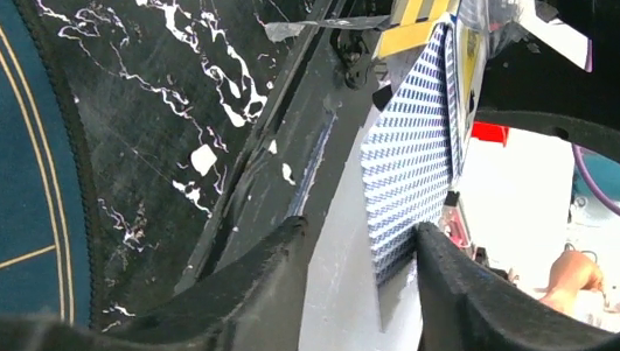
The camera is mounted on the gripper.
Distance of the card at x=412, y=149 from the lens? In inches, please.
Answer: 5.2 in
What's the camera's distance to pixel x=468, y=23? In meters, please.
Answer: 0.166 m
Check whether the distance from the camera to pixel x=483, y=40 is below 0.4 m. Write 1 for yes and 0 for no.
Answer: 1
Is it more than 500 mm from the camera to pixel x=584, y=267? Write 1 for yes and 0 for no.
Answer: 1
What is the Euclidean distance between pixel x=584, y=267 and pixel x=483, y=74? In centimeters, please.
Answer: 100.5 cm
